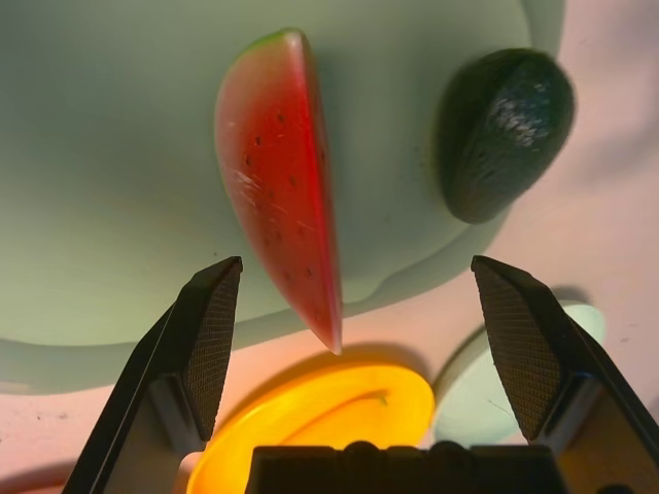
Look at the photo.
1. Tell me the distance from the viewpoint to point <577, 232>.
Around 32.4 centimetres.
2. Depth difference? point <201, 255> vs. point <301, 170>.
Around 6.6 centimetres.
3. I'd like the distance from the camera to point <250, 112>.
Around 14.5 centimetres.
4. So is point <153, 69> further from the camera than 8 centimetres, would you say? Write 1 for yes and 0 for no.
1
5. Which is at less depth: point <35, 364> or point <158, 119>?
Point <158, 119>.
